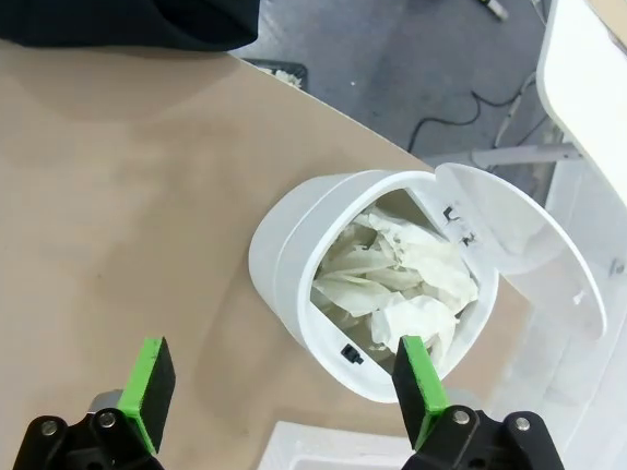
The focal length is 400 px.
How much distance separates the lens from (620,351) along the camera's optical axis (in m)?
1.012

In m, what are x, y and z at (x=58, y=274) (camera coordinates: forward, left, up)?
(0.270, 0.203, -0.029)

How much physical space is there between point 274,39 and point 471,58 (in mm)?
851

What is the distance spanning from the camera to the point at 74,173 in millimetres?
267

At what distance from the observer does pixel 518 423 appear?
83 mm

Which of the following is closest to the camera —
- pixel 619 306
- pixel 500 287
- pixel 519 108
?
pixel 500 287

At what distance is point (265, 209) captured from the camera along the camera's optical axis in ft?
1.070

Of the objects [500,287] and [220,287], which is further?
[500,287]

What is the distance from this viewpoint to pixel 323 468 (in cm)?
29.3

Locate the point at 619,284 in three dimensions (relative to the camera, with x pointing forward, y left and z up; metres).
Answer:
(1.114, -1.096, -0.162)

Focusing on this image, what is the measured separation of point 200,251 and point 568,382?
1.423m

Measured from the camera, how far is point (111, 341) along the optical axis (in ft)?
0.954

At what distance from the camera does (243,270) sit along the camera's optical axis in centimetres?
32.5

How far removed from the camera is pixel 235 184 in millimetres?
315

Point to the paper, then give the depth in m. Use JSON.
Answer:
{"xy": [394, 281], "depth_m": 0.241}

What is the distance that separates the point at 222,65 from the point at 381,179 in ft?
0.576

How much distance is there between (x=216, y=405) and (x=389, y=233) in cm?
22.3
